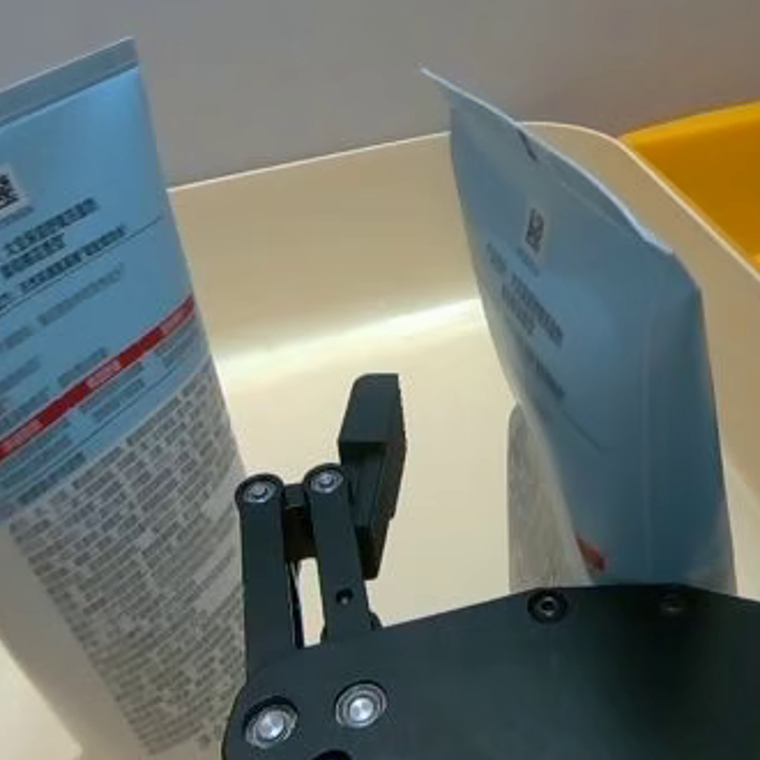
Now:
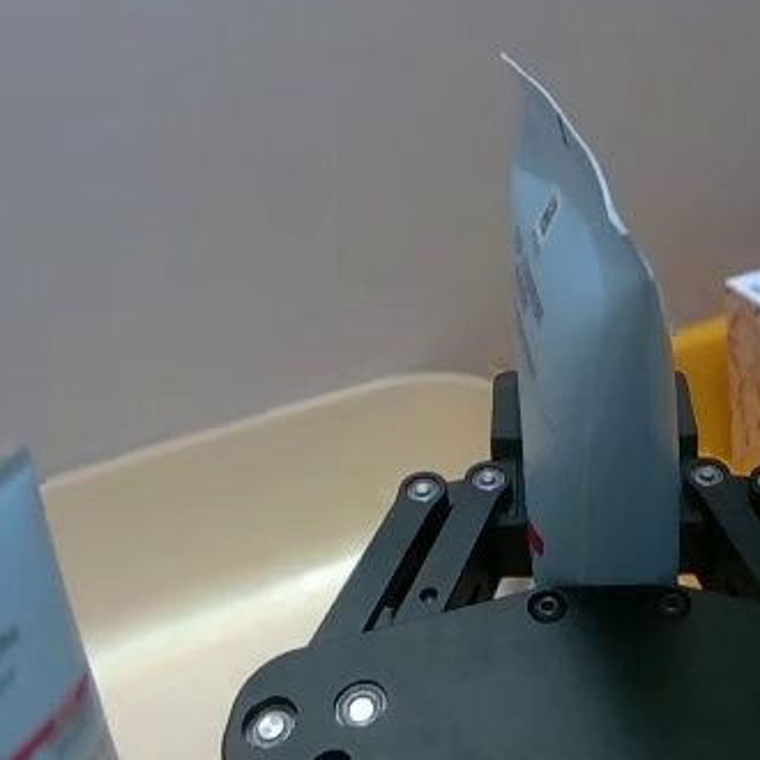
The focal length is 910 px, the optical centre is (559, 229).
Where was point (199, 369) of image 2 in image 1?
[289, 94]
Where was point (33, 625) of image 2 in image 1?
[139, 229]
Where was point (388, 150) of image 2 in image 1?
out of view
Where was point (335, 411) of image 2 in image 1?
[424, 150]
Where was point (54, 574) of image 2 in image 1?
[158, 188]
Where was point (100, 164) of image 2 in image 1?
out of view
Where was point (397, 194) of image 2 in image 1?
out of view
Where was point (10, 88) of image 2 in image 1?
out of view
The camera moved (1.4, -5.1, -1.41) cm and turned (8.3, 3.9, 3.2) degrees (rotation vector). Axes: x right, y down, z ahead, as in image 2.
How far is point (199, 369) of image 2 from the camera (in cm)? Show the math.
Same point in image 1: (289, 94)
Lens distortion: small
With the camera's turn undone = (289, 94) rotated by (-8.3, -3.9, -3.2) degrees = (220, 242)
Parallax in y = 242 - 369 = -127 px
Pixels from centre = 242 - 229 = 13 px
Depth = (focal length * move down - pixels from centre * move ahead) / parallax = (910 * (-5.1) - 13 * (-1.41)) / (-127) = (-4641 - (-18.33)) / (-127) = -4622.67 / (-127) = 36.4 cm
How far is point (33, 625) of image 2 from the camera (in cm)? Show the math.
Same point in image 1: (139, 229)
Lens distortion: too large to triangulate
Depth by eye ~ 18.4 cm
